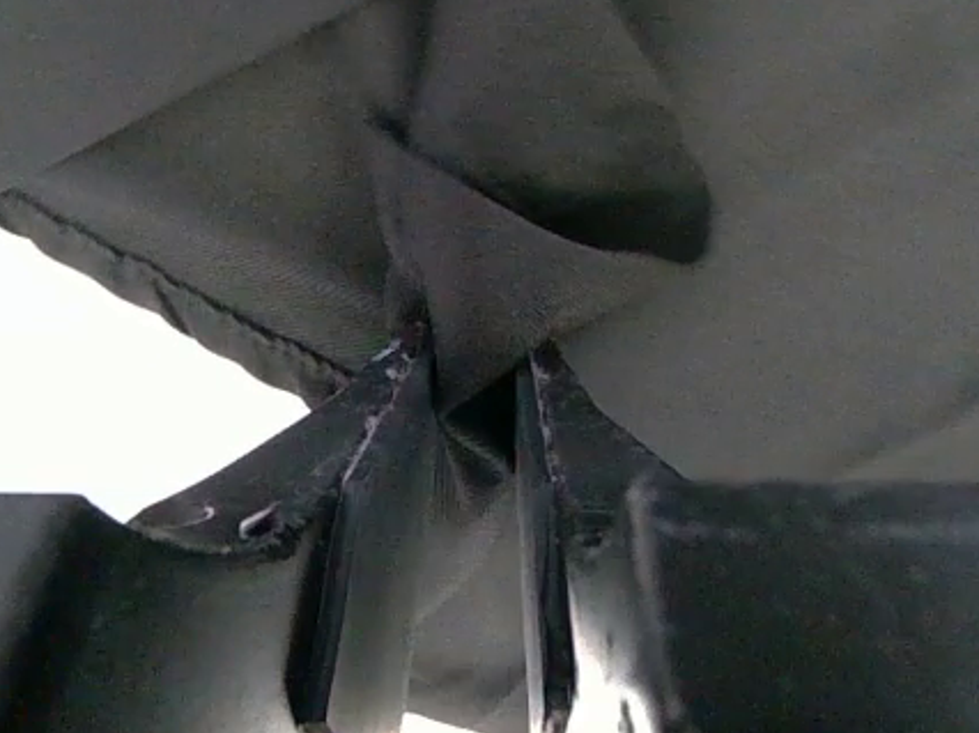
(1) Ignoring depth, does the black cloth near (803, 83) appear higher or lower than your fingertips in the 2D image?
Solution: higher
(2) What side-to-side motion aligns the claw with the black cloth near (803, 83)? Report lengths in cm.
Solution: 5 right
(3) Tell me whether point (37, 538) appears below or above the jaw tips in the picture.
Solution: below
